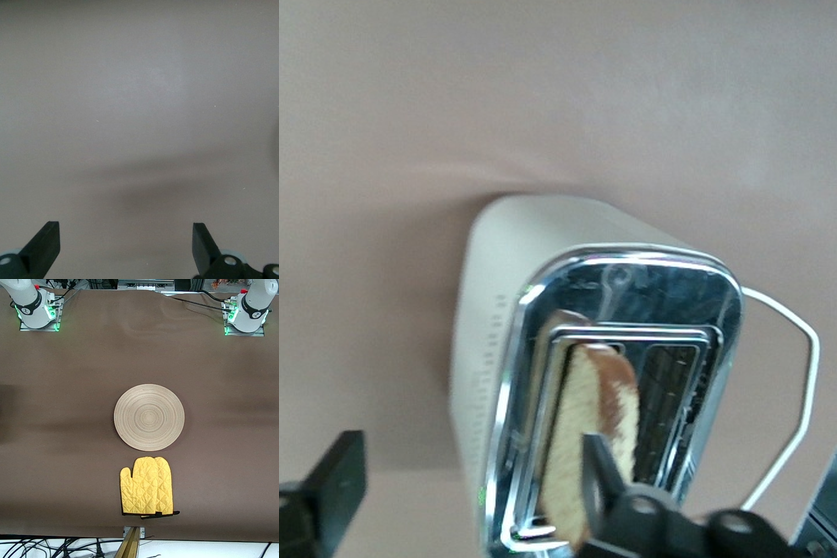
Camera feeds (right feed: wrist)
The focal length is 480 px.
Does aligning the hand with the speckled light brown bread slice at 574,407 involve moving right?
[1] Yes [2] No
1
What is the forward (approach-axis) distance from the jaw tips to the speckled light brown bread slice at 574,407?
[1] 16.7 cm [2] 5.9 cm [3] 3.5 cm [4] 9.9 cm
4
